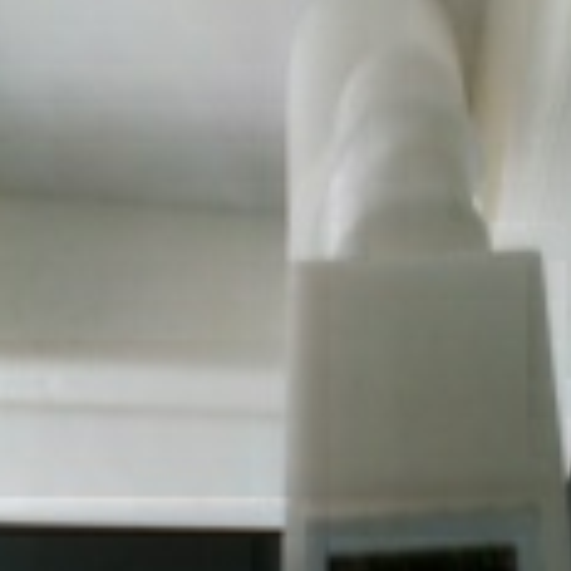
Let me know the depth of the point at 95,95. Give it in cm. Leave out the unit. 15.0
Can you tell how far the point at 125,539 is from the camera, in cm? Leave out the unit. 21.0
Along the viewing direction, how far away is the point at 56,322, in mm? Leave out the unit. 147
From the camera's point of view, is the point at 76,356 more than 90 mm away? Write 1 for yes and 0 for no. 1
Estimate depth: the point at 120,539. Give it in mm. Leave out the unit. 210
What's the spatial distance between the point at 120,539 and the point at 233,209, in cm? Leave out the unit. 7.6
